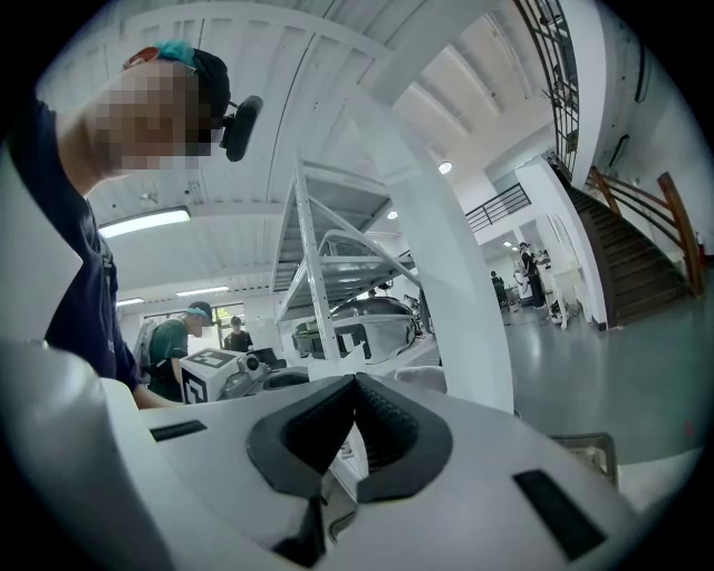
Measured from the camera, is point (x=339, y=253) farther than point (x=322, y=228)? Reply YES or NO.
Answer: NO.
Depth check: which is nearer the camera, point (x=334, y=211) or point (x=444, y=182)?
Answer: Point (x=444, y=182).
depth from camera for point (x=473, y=280)
(Unit: millimeters) A rough figure will do.
Answer: 520mm.
Point (x=304, y=354) to point (x=444, y=182), how far (millimeters)? A rough figure will do.
Answer: 1333mm.
